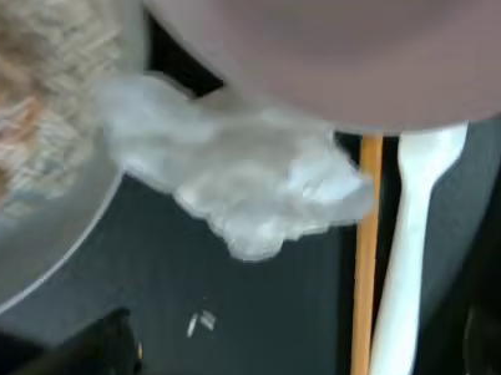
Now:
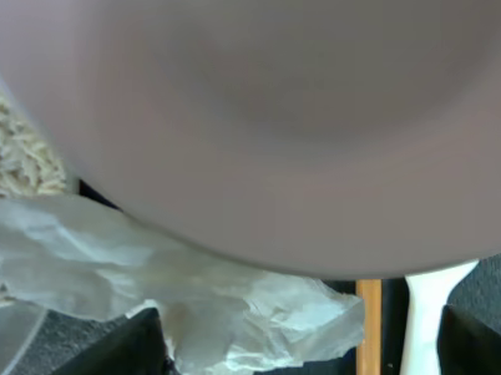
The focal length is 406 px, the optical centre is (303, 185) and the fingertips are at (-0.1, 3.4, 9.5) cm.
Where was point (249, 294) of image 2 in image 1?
[288, 173]
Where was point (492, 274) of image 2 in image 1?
[466, 173]
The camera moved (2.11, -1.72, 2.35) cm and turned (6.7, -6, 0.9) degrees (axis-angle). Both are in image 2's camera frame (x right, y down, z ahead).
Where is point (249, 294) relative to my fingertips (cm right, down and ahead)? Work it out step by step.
Match in image 1: (288, 173)
Lens distortion: small
With the camera's turn undone = (288, 173) rotated by (-6.7, 6, -0.9) degrees = (331, 221)
Shift in x = 331 - 249 = 82 px
Pixels from centre = 331 - 303 = 28 px
Depth = (focal length * move right - pixels from centre * move ahead) / shift = (406 * 2.11 - 28 * 2.35) / 82 = (856.66 - 65.8) / 82 = 790.86 / 82 = 9.6 cm
Right of the camera = (x - centre x) * depth / focal length = (249 - 303) * 9.6 / 406 = -1.3 cm
Down from the camera = (y - centre y) * depth / focal length = (294 - 185) * 9.6 / 406 = 2.6 cm
From the fingertips = (right, down, depth) - fingertips = (-1.3, 2.6, 9.6) - (-0.1, 3.4, 9.5) = (-1.2, -0.8, 0.1) cm
Would closing now pinch that exact spot? yes
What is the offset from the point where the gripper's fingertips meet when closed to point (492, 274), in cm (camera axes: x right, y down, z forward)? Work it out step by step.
Match in image 1: (466, 173)
Lens distortion: small
With the camera's turn undone = (466, 173) rotated by (-6.7, 6, -0.9) degrees = (519, 218)
Shift in y = 218 - 274 = -56 px
Pixels from centre = 218 - 185 = 33 px
Depth = (focal length * move down - pixels from centre * move ahead) / shift = (406 * (-1.72) - 33 * 2.35) / (-56) = (-698.32 - 77.55) / (-56) = -775.87 / (-56) = 13.9 cm
Right of the camera = (x - centre x) * depth / focal length = (492 - 303) * 13.9 / 406 = 6.5 cm
Down from the camera = (y - centre y) * depth / focal length = (274 - 185) * 13.9 / 406 = 3.0 cm
From the fingertips = (right, down, depth) - fingertips = (6.5, 3.0, 13.9) - (-0.1, 3.4, 9.5) = (6.6, -0.4, 4.4) cm
Would closing now pinch that exact spot? no
